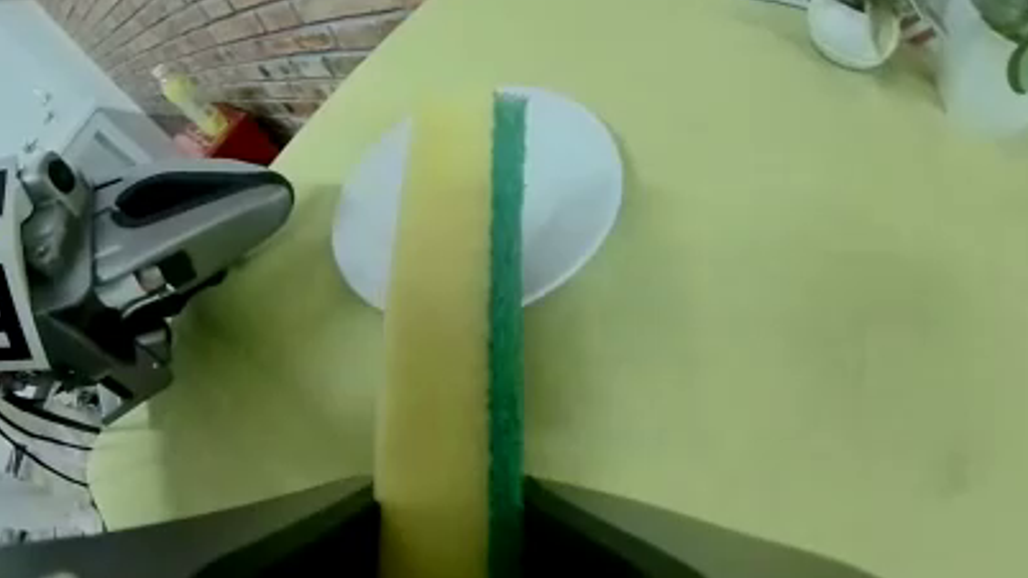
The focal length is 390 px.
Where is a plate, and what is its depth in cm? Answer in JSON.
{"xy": [574, 164], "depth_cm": 18.4}
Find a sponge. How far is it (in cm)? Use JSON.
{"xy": [448, 459], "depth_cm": 8.8}
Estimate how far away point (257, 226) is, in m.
0.181
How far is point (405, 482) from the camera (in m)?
0.086
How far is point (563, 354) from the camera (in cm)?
15.3
